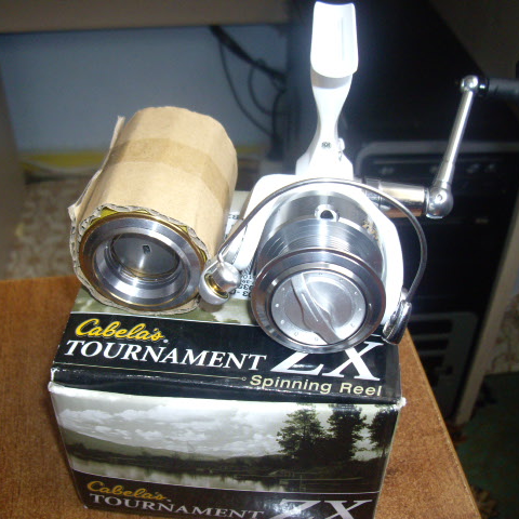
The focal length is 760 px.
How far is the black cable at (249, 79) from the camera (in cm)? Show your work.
Opposite edges: (219, 42), (271, 141)
Actual span ≈ 19.8 cm
Span in the image = √((271 − 219)² + (141 − 42)²) = 112 px
Distance from the camera = focal length × actual span ÷ span in the image = 760 × 19.8 ÷ 112 = 134.4 cm
